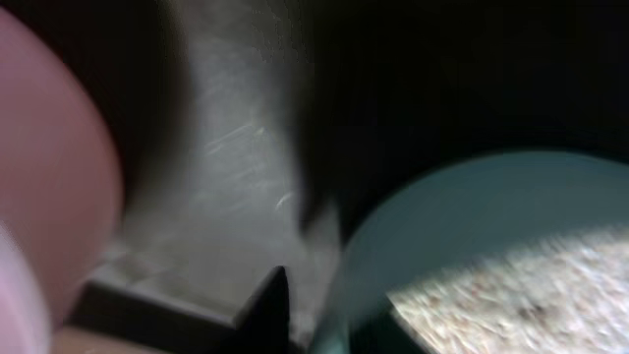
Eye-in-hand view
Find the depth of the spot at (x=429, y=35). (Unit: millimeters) 74 mm
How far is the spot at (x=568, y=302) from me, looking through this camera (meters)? 0.096 m
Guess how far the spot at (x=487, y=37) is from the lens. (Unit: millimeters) 73 mm
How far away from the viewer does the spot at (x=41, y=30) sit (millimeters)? 82 mm
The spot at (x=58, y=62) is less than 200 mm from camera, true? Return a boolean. True
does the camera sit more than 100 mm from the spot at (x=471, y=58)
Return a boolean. False
